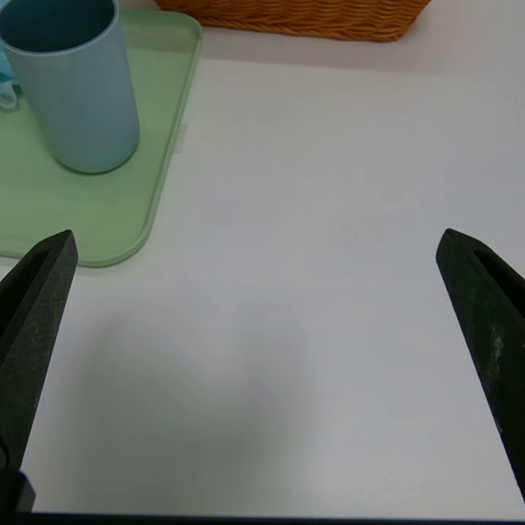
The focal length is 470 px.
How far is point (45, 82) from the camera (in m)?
0.263
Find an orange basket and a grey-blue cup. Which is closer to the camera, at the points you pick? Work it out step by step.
Orange basket: at (371, 28), depth: about 40.2 cm
Grey-blue cup: at (60, 35), depth: about 30.4 cm
Comparison: 30.4 < 40.2
Closer to the camera: grey-blue cup
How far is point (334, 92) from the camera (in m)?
0.383
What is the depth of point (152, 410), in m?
0.257
